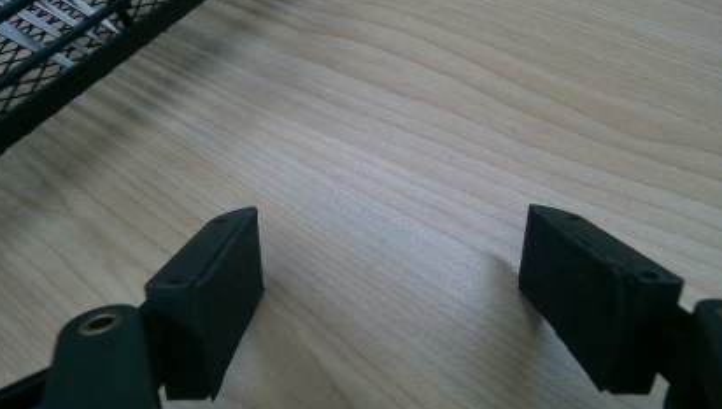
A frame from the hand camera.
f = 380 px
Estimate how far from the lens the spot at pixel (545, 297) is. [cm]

8.6 cm

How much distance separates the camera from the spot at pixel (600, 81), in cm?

16.4 cm

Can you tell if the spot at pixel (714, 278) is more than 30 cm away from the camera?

no

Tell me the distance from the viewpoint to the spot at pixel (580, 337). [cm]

7.5 cm

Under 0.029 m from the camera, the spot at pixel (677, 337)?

no

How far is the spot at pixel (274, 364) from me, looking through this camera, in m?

0.110 m

